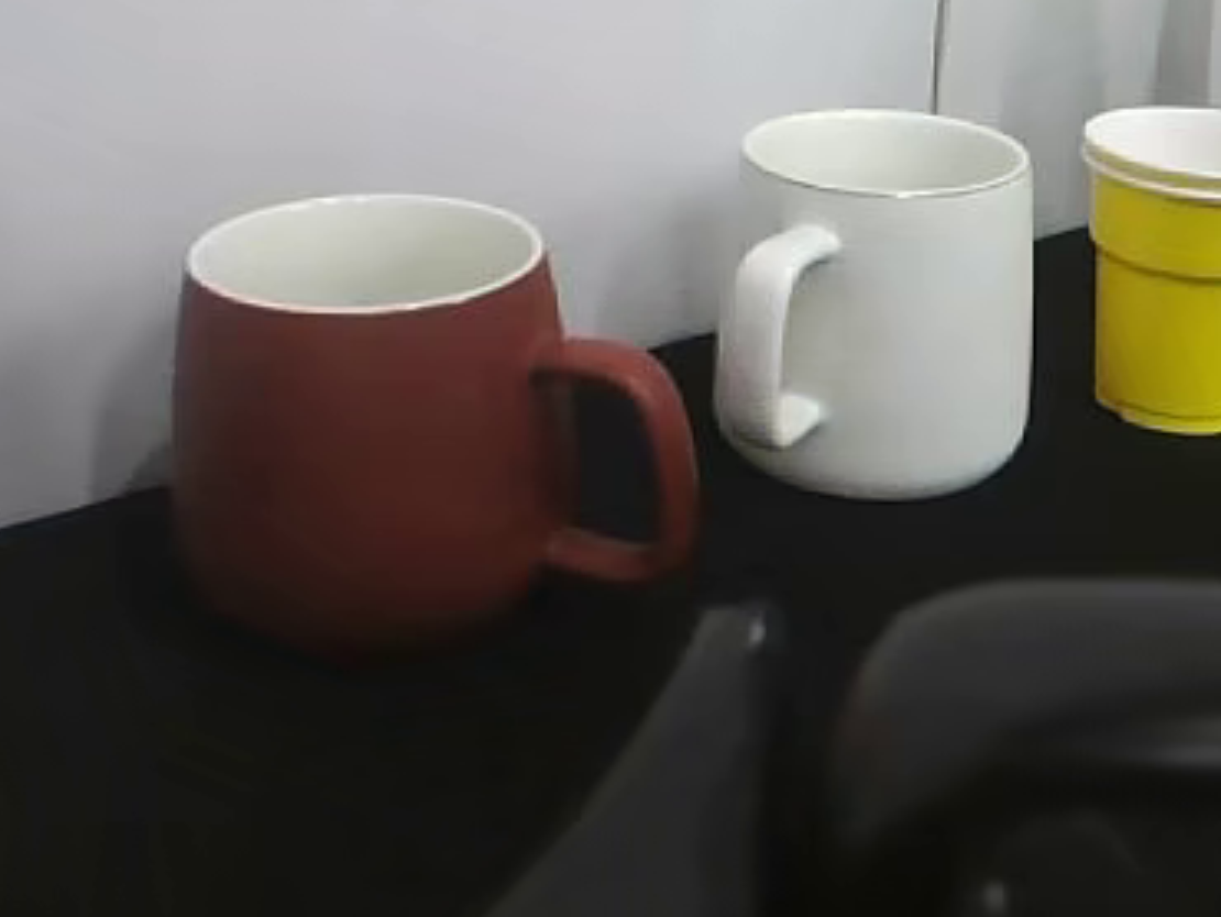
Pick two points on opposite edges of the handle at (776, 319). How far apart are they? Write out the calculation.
Physical size ≈ 5.5 cm
Endpoints: (764, 447), (785, 233)
Size in the image = √((785 − 764)² + (447 − 233)²) = 215 px
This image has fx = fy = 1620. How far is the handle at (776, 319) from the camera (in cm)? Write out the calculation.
Distance from the camera = focal length × physical size ÷ size in the image = 1620 × 5.5 ÷ 215 = 41.4 cm
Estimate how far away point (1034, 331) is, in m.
0.545
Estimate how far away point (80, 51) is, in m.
0.376
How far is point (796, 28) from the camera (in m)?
0.523
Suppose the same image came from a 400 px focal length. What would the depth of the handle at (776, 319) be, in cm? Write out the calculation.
Distance from the camera = focal length × physical size ÷ size in the image = 400 × 5.5 ÷ 215 = 10.2 cm
